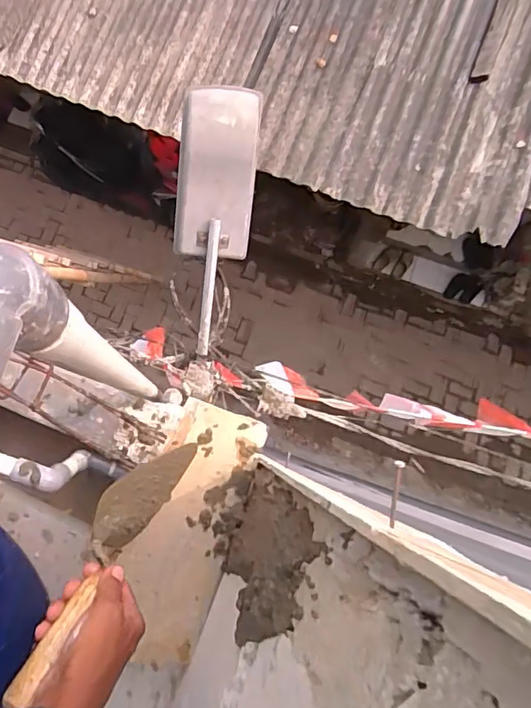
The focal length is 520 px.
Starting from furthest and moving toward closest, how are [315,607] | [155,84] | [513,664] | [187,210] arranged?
[155,84] > [187,210] > [315,607] > [513,664]

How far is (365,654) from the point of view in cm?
30.8

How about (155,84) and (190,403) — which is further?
(155,84)

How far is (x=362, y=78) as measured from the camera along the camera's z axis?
71.57 inches

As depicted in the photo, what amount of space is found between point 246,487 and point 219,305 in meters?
0.393

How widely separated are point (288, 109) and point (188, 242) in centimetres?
111.9

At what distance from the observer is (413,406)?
1.431 m

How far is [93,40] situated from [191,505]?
1827 millimetres

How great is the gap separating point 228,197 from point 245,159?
0.071 m

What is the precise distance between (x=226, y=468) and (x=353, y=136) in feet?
4.832

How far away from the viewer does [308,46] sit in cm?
181.9

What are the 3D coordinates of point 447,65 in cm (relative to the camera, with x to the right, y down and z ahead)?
(60.5, -100.7, 183.0)

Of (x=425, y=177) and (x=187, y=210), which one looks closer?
(x=187, y=210)

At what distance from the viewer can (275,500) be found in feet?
1.969

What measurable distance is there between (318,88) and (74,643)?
1832mm

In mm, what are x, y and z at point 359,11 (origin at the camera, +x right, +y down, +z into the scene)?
(324, -1243, 1825)

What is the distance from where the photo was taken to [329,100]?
5.839 feet

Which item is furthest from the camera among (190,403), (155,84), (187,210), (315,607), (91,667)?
(155,84)

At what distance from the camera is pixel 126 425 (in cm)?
86.7

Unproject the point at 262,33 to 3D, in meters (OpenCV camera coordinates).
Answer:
(-0.021, -1.180, 1.799)

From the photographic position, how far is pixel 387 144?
5.962ft

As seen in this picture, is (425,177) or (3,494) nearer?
(3,494)

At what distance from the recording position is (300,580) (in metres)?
0.447
